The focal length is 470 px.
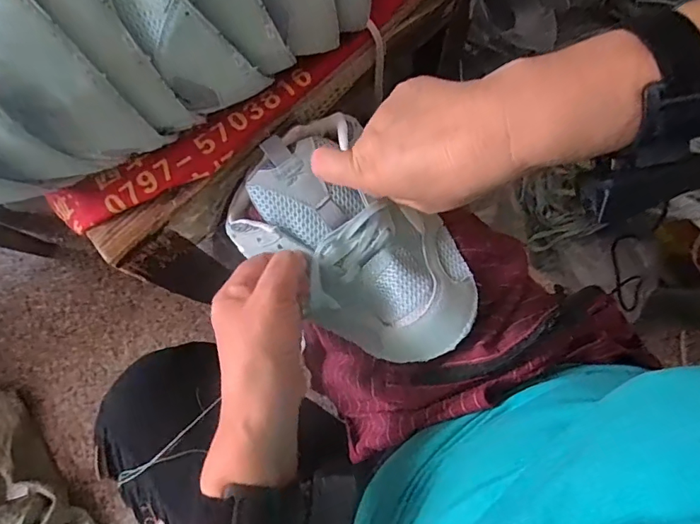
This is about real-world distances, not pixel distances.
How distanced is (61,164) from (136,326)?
0.565m

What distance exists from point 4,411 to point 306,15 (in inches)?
31.80

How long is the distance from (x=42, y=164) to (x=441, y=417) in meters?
0.323

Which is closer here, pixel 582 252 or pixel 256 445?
pixel 256 445

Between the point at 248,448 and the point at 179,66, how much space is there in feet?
0.766

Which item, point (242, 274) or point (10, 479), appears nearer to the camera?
point (242, 274)

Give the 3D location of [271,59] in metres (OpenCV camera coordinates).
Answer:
(-0.052, -0.133, 0.310)

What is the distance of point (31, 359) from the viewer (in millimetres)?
814

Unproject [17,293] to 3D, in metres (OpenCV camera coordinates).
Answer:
(-0.585, 0.055, 0.830)

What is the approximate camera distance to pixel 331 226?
1.138 feet

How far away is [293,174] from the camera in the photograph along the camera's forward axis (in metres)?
0.348

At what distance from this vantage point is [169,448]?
1.240 feet

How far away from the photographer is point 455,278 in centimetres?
34.5

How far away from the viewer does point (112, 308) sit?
0.821 metres

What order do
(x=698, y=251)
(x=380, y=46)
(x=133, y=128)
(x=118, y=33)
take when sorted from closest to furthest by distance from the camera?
(x=118, y=33) → (x=133, y=128) → (x=380, y=46) → (x=698, y=251)

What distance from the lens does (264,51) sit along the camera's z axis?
303 millimetres

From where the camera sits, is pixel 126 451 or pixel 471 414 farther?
pixel 126 451

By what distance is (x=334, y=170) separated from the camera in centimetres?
30.5

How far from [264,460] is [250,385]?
43 mm

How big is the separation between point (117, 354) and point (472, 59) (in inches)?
29.66

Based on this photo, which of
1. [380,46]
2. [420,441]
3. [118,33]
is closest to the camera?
[118,33]

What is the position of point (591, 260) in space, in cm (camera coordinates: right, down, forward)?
(36.4, -0.3, 71.1)

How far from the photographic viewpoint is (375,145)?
28.3 centimetres
